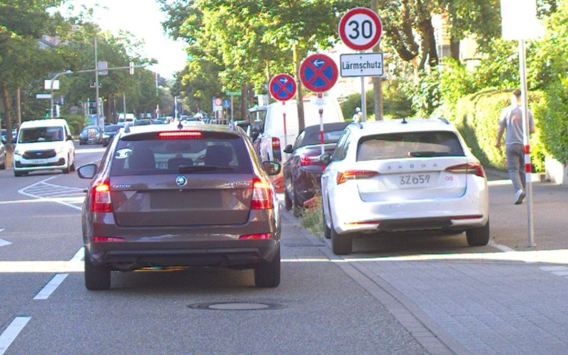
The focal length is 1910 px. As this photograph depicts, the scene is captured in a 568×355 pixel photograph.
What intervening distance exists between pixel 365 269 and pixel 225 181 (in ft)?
13.3

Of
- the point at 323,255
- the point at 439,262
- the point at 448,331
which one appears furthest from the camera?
the point at 323,255

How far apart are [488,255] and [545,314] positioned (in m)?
5.77

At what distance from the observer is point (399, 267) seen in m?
19.6

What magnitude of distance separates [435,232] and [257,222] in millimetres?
6271

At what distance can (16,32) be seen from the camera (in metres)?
65.4

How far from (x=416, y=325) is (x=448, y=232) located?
7.77 metres

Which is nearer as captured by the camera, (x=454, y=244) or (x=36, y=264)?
(x=36, y=264)

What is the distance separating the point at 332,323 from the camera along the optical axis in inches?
560

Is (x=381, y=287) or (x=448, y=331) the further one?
(x=381, y=287)

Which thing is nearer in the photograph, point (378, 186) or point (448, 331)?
point (448, 331)

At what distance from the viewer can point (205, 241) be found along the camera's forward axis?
15623 mm

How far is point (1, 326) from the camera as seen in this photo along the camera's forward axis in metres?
14.2

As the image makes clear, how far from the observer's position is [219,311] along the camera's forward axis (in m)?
15.0

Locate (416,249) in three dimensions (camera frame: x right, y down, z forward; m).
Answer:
(1.50, 0.81, 21.74)

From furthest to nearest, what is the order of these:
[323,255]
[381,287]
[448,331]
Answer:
1. [323,255]
2. [381,287]
3. [448,331]

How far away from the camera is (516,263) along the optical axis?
1944cm

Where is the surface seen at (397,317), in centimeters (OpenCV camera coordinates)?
(86, 105, 1448)

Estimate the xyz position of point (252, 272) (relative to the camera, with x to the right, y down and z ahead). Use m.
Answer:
(-0.28, 0.83, 16.90)

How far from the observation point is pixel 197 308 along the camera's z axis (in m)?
15.2

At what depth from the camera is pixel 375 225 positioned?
2062 cm

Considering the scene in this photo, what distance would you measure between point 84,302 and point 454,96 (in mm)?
34968

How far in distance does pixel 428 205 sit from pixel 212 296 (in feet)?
15.6
